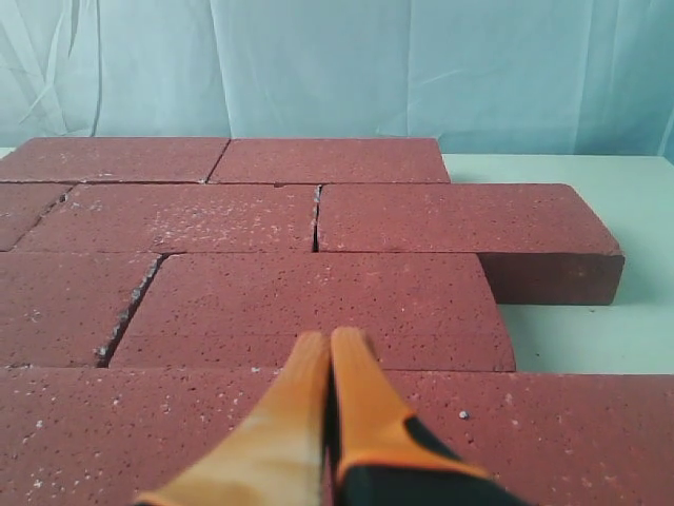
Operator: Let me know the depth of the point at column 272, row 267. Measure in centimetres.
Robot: 38.2
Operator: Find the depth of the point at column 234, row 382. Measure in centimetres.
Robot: 28.6
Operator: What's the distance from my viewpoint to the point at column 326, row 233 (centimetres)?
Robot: 42.1
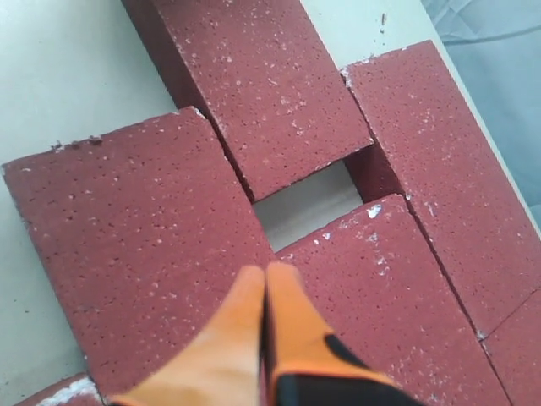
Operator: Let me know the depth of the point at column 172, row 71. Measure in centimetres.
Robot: 29.8
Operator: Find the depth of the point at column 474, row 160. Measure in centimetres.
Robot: 36.6
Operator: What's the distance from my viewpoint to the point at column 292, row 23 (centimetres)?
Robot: 32.4
